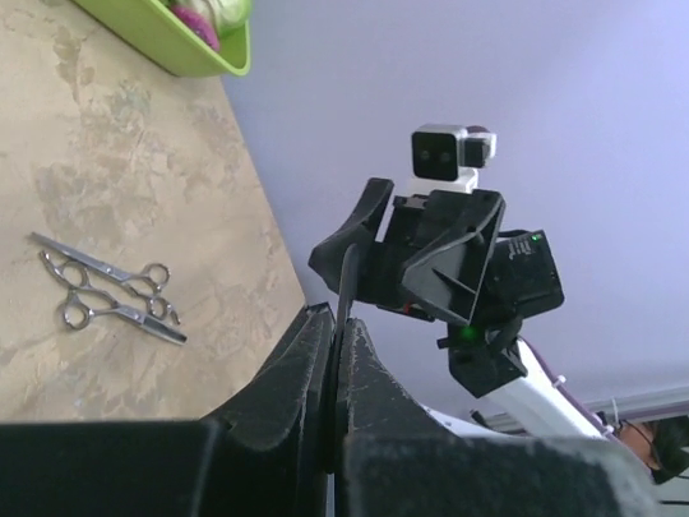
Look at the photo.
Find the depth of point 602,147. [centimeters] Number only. 68.6
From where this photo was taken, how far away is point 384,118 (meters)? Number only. 0.747
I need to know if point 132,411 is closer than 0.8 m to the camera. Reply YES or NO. YES
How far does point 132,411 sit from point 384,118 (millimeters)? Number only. 526
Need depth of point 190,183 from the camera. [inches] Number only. 23.3
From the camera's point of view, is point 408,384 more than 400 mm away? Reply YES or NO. YES
